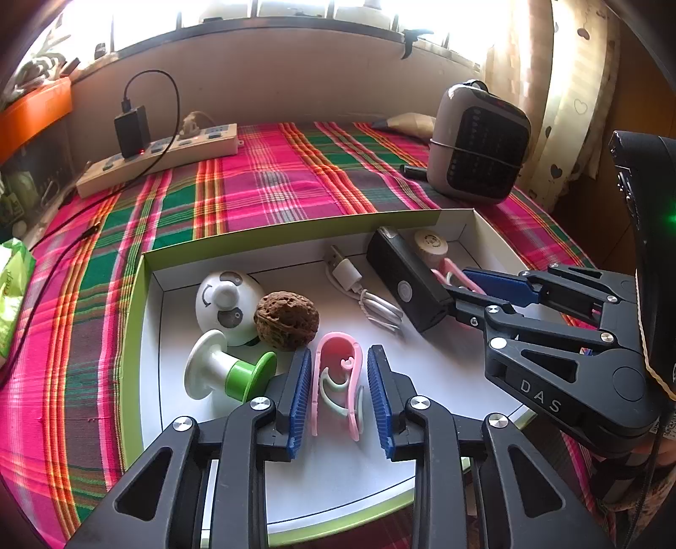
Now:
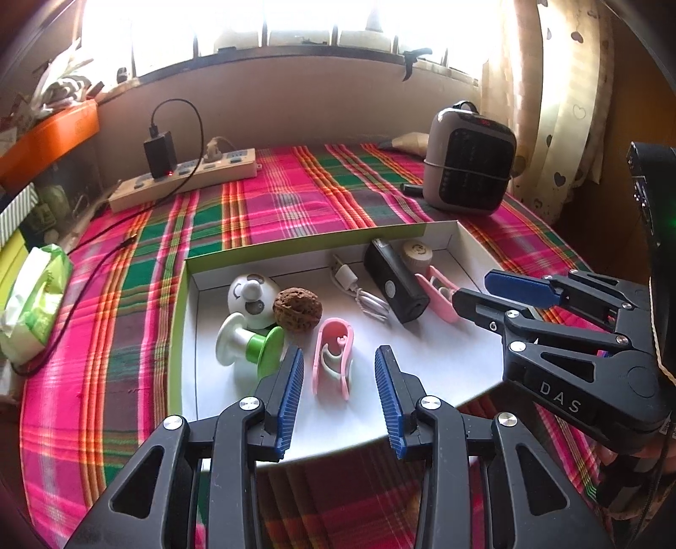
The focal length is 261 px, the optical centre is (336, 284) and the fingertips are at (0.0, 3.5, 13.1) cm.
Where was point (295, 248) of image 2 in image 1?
[283, 237]
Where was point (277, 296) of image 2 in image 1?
[260, 303]
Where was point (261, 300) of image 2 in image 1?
[238, 307]
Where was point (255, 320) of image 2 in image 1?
[232, 334]
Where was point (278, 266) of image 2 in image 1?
[261, 259]
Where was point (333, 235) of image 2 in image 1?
[328, 221]
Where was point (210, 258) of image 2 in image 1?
[177, 250]
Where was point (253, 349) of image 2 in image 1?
[235, 383]
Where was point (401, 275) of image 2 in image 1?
[418, 273]
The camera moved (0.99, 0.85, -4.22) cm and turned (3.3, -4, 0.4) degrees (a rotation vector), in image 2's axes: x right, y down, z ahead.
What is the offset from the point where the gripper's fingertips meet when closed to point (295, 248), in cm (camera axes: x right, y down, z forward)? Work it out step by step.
Same point in image 1: (283, 237)
Lens distortion: small
Corrected for the turn = (283, 237) rotated by (-3.3, 4, -0.4) degrees = (302, 253)
Disparity in x = 302 - 295 = 7 px, too small to triangulate
Estimated depth ≈ 19.2 cm
Right of the camera = (x - centre x) · depth / focal length = (295 - 336) · 19.2 / 261 = -3.0 cm
Down from the camera = (y - centre y) · depth / focal length = (248 - 284) · 19.2 / 261 = -2.6 cm
Offset = (right, down, depth) - fingertips = (-3.0, -2.6, 19.2) - (0.0, 3.5, 13.1) = (-3.0, -6.1, 6.1) cm
Between the fingers? no
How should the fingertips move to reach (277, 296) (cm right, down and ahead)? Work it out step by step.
Same point in image 1: (260, 303)
Lens distortion: small
Corrected for the turn = (260, 303) rotated by (-3.3, 4, -0.4) degrees = (279, 318)
Disparity in y = 318 - 296 = 22 px
Pixels from centre = 318 - 284 = 34 px
Depth = (focal length · move down - pixels from centre · move ahead) / disparity = (261 · 0.85 - 34 · (-4.22)) / 22 = (221.85 - (-143.48)) / 22 = 365.33 / 22 = 16.6 cm
Right of the camera = (x - centre x) · depth / focal length = (277 - 336) · 16.6 / 261 = -3.8 cm
Down from the camera = (y - centre y) · depth / focal length = (296 - 284) · 16.6 / 261 = 0.8 cm
Offset = (right, down, depth) - fingertips = (-3.8, 0.8, 16.6) - (0.0, 3.5, 13.1) = (-3.8, -2.7, 3.5) cm
Between the fingers? no
